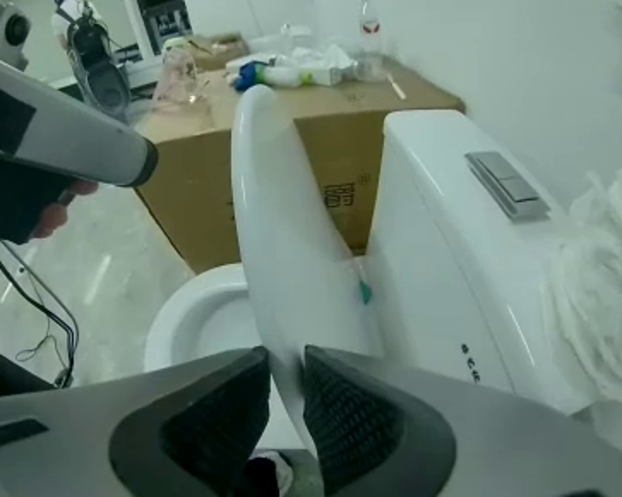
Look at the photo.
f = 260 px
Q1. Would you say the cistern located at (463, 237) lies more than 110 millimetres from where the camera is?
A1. Yes

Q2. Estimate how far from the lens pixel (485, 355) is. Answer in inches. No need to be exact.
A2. 6 inches

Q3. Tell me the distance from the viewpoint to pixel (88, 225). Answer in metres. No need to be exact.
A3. 1.26 metres

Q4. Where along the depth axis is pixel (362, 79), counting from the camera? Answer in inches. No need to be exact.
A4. 25 inches

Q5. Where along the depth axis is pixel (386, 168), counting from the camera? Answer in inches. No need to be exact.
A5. 14 inches

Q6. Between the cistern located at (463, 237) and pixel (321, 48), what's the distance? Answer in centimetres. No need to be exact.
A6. 80 centimetres

